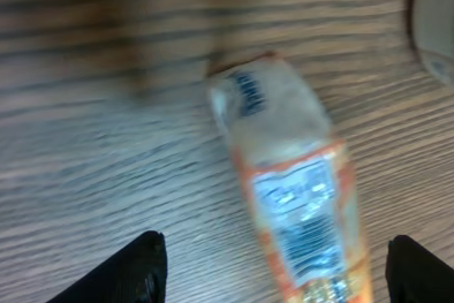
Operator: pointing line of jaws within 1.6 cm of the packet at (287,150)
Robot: no
